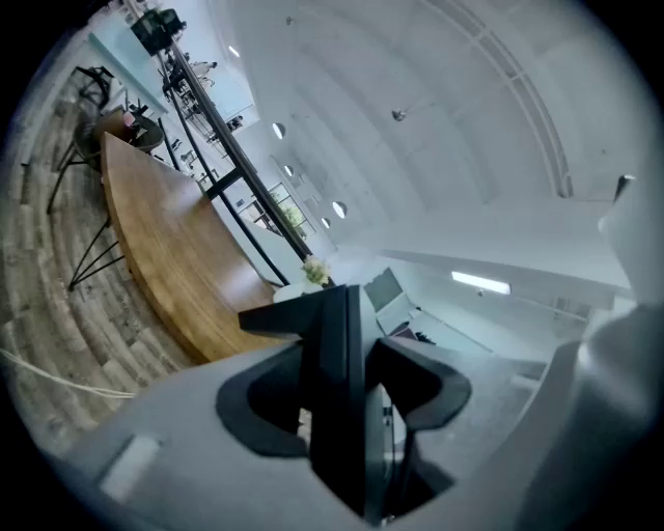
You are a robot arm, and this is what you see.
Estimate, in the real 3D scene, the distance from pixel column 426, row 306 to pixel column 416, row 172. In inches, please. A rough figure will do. 138 in
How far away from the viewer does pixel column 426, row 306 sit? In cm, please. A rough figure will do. 399 cm
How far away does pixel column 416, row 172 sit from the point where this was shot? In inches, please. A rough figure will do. 123 in
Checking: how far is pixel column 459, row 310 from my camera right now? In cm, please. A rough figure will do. 314 cm
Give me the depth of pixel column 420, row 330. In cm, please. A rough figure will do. 363 cm
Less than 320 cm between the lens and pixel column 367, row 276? nope
